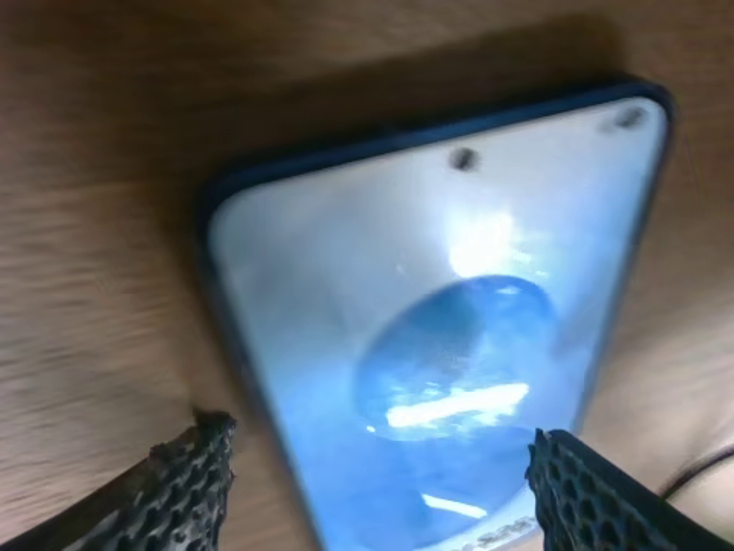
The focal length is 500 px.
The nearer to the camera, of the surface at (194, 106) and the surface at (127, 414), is the surface at (194, 106).
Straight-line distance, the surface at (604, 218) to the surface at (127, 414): 9.0cm.
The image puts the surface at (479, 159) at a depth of 6.9cm.
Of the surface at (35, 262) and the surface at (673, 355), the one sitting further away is the surface at (673, 355).
